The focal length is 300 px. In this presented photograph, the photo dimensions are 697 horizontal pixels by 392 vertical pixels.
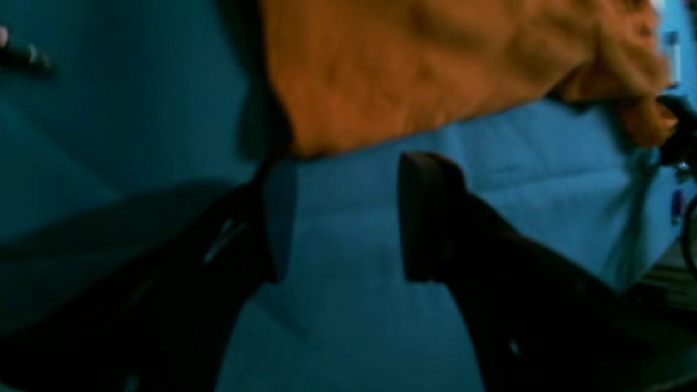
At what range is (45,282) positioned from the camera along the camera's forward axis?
9.5 cm

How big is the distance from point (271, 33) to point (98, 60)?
0.202ft

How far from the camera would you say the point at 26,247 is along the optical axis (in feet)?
0.303

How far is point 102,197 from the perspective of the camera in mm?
102

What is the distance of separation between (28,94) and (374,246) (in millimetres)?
142

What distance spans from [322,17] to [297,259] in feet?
0.366

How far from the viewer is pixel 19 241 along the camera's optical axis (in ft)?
0.301

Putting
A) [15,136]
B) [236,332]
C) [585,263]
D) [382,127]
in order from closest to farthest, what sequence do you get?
1. [15,136]
2. [236,332]
3. [382,127]
4. [585,263]

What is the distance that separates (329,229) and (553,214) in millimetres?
220

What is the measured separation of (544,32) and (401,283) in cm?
20.3

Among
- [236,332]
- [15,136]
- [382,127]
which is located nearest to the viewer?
[15,136]

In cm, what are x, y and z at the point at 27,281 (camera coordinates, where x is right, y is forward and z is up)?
(-9.8, 9.3, -2.6)

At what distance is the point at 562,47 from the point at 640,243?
1.072 feet

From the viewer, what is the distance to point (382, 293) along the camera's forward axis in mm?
164

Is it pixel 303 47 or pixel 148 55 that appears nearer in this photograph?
pixel 148 55

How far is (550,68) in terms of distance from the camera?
20.9cm

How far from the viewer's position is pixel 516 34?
196mm

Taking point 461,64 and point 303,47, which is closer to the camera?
point 303,47

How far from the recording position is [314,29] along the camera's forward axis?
0.137 meters

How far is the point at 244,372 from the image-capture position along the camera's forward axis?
127 mm

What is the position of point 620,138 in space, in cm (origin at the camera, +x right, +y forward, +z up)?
(31.0, 33.3, 6.6)

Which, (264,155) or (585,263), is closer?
(264,155)

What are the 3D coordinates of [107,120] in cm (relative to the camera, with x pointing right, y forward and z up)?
(-8.0, 10.2, 2.5)
